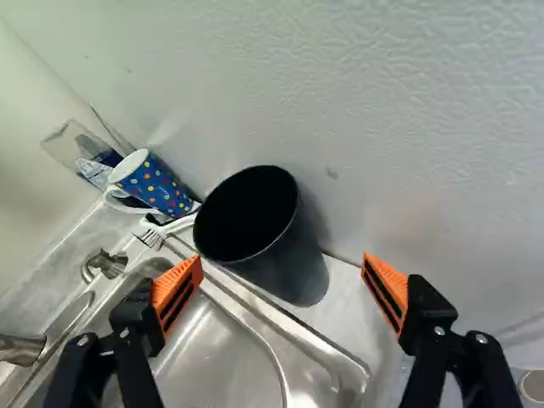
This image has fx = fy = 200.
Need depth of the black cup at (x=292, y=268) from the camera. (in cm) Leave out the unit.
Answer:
15.6
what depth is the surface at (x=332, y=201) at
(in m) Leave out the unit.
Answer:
0.175
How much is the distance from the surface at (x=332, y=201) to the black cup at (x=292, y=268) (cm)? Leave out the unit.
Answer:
6.7
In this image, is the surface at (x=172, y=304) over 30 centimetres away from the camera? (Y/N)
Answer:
N
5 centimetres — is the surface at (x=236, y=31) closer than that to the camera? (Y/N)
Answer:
N
